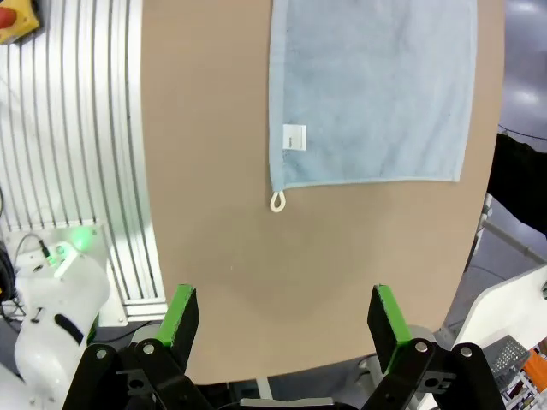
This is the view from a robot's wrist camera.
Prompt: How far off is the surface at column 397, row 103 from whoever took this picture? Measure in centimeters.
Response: 40.4 centimeters.

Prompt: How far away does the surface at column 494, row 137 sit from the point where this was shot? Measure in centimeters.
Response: 47.2 centimeters.

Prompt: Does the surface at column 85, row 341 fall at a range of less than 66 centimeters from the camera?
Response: Yep.

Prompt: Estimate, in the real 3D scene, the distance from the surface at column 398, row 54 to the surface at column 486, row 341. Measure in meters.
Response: 0.946 meters.

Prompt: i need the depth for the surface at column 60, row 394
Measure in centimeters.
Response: 29.0 centimeters.

